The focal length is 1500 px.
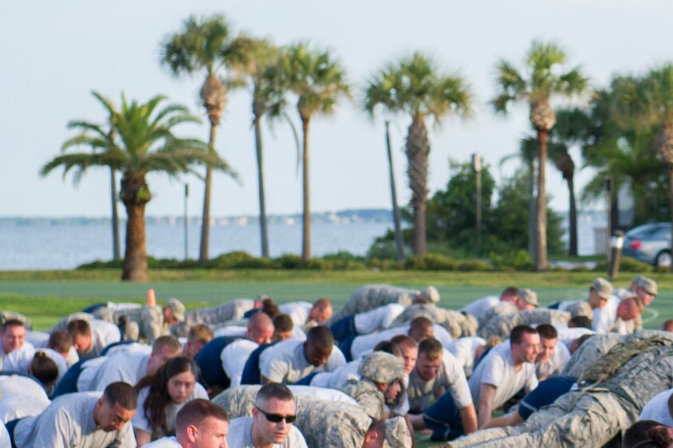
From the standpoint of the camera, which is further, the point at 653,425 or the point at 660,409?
the point at 660,409

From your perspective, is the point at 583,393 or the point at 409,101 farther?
the point at 409,101

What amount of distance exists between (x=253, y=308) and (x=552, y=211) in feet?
163

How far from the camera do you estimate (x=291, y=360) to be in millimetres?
13811

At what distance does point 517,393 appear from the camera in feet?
46.9

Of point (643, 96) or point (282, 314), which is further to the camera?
point (643, 96)

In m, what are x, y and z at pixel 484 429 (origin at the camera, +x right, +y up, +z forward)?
(1.27, -1.78, 12.86)

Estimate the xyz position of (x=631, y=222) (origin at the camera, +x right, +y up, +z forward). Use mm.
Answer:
(12052, 94, 60649)

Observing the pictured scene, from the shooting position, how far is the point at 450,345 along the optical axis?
49.6ft

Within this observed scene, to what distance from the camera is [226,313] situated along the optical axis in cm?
2156

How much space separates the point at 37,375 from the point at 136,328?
6397 mm

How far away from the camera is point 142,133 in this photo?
48.2 m

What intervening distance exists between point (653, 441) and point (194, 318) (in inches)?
511

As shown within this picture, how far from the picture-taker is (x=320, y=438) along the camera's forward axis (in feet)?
34.5

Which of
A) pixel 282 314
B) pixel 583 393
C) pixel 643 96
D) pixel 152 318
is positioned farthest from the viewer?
pixel 643 96

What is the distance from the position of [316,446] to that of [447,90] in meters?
45.5

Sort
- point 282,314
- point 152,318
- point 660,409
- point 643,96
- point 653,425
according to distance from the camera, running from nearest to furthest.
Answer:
point 653,425 → point 660,409 → point 282,314 → point 152,318 → point 643,96

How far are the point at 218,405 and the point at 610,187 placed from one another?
42168mm

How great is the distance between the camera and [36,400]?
11.9 metres

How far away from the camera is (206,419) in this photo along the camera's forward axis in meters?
8.38

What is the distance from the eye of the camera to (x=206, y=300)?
118 feet

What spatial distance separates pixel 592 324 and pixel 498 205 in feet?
155

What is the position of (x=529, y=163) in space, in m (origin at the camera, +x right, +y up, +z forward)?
(7.98, 2.50, 61.63)
